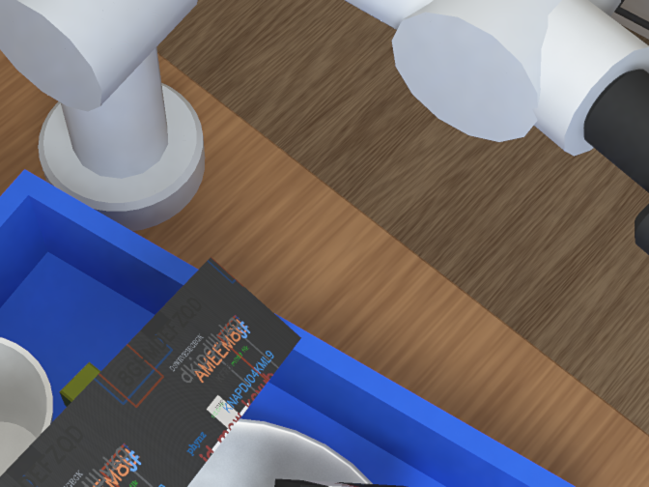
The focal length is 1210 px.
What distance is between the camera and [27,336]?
0.766 metres

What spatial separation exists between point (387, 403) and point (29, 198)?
25.1 centimetres

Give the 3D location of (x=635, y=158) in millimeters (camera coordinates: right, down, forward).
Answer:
(142, -38, 544)

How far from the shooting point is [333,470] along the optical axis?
2.329 feet

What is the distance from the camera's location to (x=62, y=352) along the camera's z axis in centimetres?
76.2

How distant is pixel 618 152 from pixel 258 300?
8.43 inches

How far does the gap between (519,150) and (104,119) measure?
3.600 ft

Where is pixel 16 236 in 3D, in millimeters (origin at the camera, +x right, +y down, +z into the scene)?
(-189, -4, 746)

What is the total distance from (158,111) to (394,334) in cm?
20.7

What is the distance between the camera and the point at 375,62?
5.933ft

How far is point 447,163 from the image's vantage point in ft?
5.664

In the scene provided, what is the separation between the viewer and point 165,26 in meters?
0.681

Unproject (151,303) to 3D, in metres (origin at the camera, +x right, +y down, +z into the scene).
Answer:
(-0.109, 0.038, 0.764)

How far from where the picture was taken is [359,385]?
0.681 metres

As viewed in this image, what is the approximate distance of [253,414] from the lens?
74.7cm

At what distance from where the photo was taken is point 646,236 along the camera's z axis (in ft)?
1.744

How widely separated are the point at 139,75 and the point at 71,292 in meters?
0.159

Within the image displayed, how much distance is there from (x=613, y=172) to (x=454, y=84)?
3.916 ft
